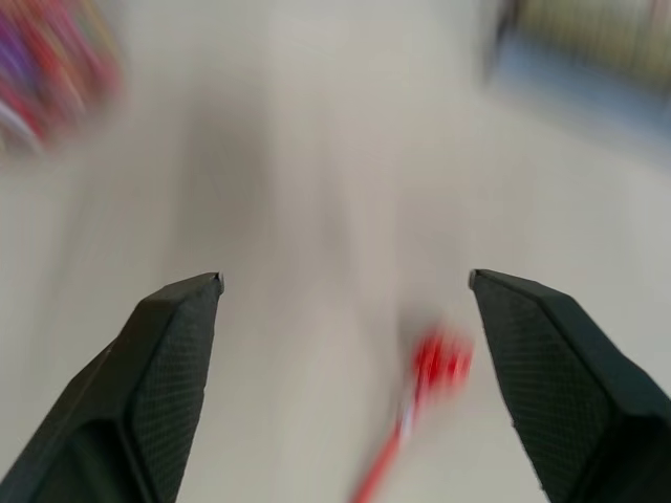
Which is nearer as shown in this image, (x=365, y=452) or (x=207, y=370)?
(x=207, y=370)

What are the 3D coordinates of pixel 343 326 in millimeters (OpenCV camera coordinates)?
(6, 33, 180)

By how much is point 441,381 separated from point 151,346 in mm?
134

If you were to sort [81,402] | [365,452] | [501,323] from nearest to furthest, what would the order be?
1. [81,402]
2. [501,323]
3. [365,452]

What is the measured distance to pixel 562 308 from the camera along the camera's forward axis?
72 millimetres

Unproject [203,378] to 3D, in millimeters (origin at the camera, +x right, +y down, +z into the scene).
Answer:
(-27, 28, 88)

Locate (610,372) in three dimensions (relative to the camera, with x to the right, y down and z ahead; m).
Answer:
(0.042, 0.018, 0.060)

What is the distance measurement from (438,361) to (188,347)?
124mm

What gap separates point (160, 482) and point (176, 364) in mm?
18

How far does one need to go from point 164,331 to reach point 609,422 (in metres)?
0.07

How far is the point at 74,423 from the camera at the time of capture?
0.06 m

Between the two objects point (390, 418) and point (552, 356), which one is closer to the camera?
point (552, 356)

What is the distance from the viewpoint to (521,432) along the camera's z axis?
0.08 m

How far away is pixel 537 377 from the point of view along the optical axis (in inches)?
2.87

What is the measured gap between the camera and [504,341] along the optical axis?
86 mm

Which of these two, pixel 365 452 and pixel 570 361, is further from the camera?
pixel 365 452

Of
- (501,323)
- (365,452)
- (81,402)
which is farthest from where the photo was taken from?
(365,452)

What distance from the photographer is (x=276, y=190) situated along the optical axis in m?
0.21

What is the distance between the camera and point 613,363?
2.43 inches

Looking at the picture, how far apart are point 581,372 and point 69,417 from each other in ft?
0.25

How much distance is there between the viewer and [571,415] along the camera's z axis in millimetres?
64

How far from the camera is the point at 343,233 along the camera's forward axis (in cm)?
20.3
